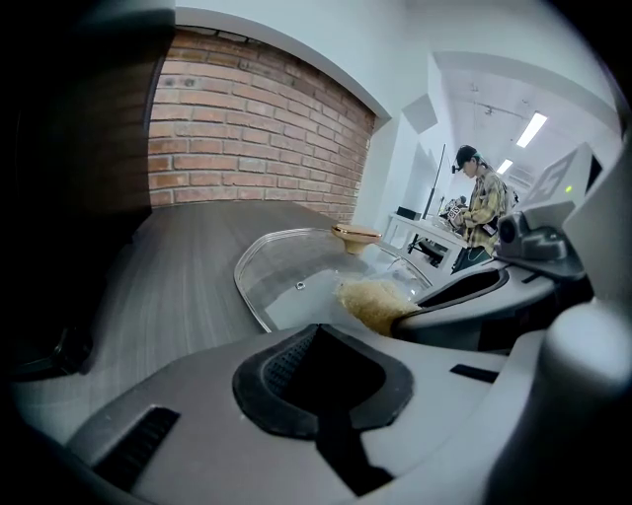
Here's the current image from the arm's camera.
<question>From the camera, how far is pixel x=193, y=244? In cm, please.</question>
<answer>21.2 cm</answer>
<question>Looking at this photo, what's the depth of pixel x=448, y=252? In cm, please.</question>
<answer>89.0 cm</answer>
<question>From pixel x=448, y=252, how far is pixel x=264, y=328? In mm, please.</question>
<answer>1272 mm</answer>
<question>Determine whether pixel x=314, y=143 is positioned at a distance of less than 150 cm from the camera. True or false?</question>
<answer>true</answer>
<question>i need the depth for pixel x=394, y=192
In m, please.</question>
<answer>1.013 m</answer>
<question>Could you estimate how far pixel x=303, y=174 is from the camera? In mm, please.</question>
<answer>706 mm</answer>
